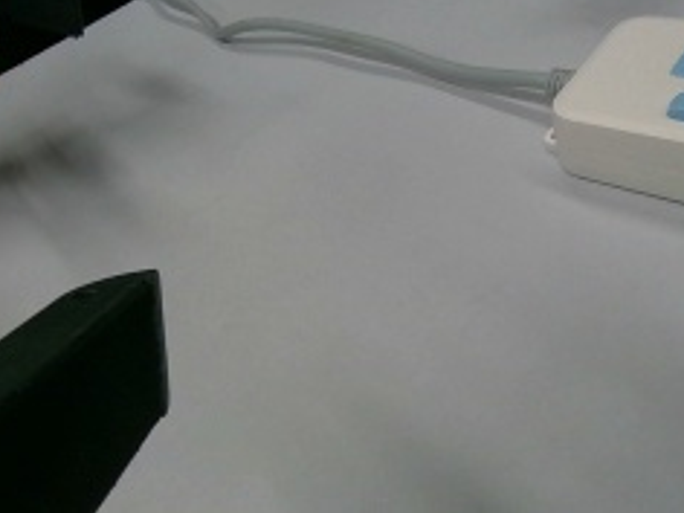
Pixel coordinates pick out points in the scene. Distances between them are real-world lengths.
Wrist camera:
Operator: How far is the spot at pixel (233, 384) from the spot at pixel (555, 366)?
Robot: Estimated: 11.0 cm.
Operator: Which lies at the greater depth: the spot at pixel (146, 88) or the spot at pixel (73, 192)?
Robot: The spot at pixel (146, 88).
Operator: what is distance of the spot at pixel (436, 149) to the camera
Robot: The spot at pixel (436, 149) sits about 27.4 cm away.
